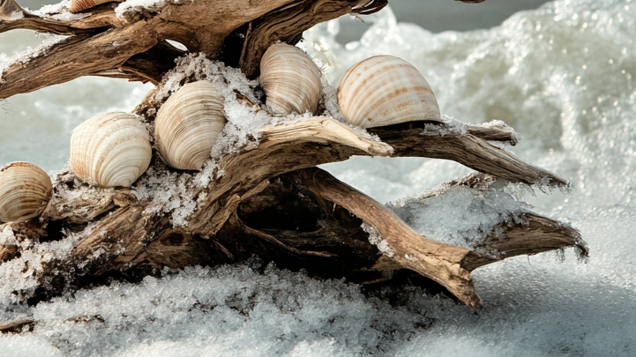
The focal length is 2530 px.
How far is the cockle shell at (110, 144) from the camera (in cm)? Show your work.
Endpoints: (69, 148), (151, 148)
True span ≈ 5.5 cm
Span in the image = 151 - 69 = 82 px
Distance from the camera = focal length · true span / span in the image = 2530 · 5.5 / 82 = 169.7 cm
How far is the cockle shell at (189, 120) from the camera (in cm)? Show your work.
Endpoints: (191, 82), (190, 170)
True span ≈ 6.0 cm
Span in the image = √((191 - 190)² + (170 - 82)²) = 88 px
Distance from the camera = focal length · true span / span in the image = 2530 · 6.0 / 88 = 172.5 cm
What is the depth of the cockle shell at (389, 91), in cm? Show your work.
Endpoints: (337, 98), (436, 98)
True span ≈ 6.7 cm
Span in the image = 436 - 337 = 99 px
Distance from the camera = focal length · true span / span in the image = 2530 · 6.7 / 99 = 171.2 cm
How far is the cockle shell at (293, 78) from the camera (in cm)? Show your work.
Endpoints: (285, 43), (285, 114)
True span ≈ 4.9 cm
Span in the image = 114 - 43 = 71 px
Distance from the camera = focal length · true span / span in the image = 2530 · 4.9 / 71 = 174.6 cm
